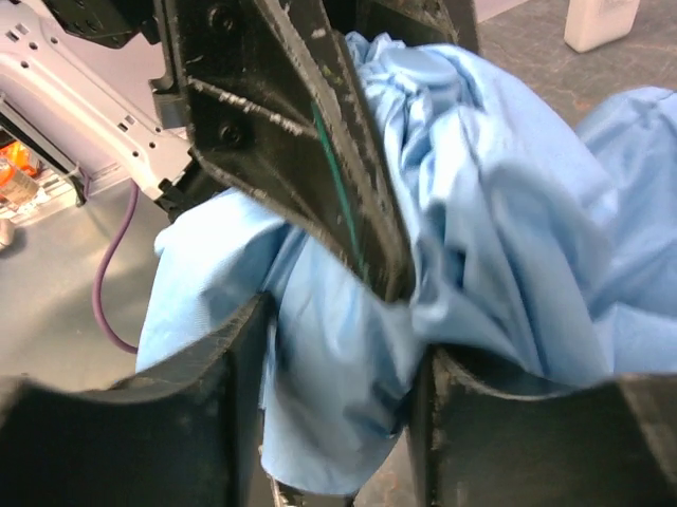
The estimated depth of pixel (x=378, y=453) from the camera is 12.9 centimetres.
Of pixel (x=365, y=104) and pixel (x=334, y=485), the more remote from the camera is pixel (x=334, y=485).
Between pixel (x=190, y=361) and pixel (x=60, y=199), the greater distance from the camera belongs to pixel (x=60, y=199).
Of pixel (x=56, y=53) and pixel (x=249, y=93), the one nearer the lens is pixel (x=249, y=93).
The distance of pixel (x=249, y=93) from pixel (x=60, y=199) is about 79.1 centimetres.
